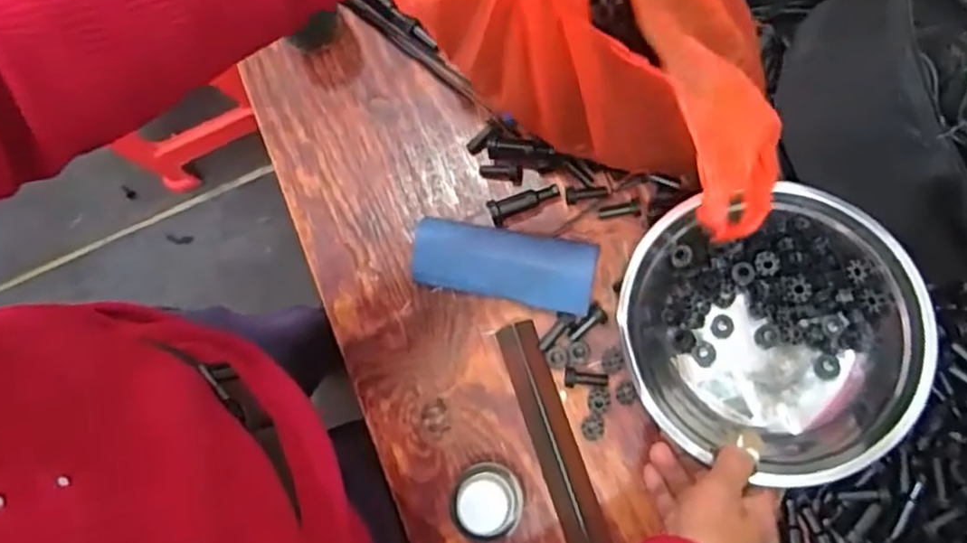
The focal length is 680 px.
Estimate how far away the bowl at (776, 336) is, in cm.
54.4
